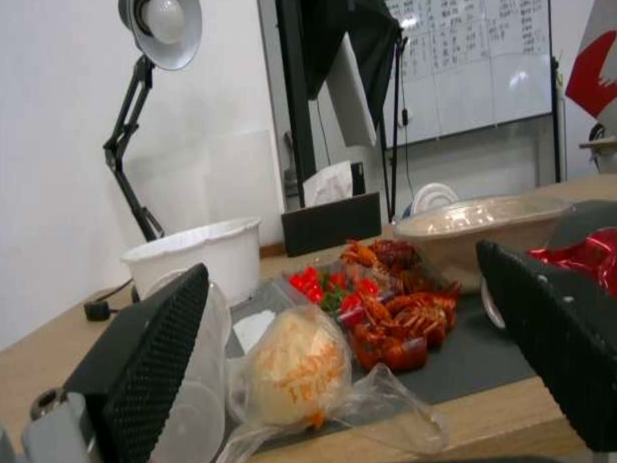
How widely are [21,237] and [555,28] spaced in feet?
11.847

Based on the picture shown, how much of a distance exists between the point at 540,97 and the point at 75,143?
324.5cm

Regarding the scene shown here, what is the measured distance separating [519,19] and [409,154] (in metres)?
1.171

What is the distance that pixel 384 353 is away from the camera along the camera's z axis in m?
0.267

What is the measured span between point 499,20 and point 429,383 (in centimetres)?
309.8

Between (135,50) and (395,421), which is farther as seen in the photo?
(135,50)

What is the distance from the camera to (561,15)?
267.5 centimetres

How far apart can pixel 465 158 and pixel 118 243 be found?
3.050m

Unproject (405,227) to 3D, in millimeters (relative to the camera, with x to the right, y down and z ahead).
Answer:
(125, -3, 409)

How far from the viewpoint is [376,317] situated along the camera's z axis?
324 millimetres

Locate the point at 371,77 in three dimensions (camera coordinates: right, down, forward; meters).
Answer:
(0.271, -0.488, 1.376)

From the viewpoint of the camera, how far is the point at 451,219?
442 mm

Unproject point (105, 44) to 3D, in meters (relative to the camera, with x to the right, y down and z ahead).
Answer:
(-0.487, -0.337, 0.784)

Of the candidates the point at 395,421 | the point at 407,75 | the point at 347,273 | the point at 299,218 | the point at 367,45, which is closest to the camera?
the point at 395,421

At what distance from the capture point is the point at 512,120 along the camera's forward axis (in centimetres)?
269.9

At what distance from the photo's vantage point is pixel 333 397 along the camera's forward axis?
0.733 ft

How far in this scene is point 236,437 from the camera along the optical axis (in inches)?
8.37

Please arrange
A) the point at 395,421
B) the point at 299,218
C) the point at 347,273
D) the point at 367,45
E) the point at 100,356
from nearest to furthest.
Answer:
the point at 100,356 < the point at 395,421 < the point at 347,273 < the point at 299,218 < the point at 367,45

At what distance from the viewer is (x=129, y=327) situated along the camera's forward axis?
0.088 meters

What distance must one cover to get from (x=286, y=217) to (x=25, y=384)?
47.6 cm

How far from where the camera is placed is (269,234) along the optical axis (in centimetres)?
81.4

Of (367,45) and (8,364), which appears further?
(367,45)
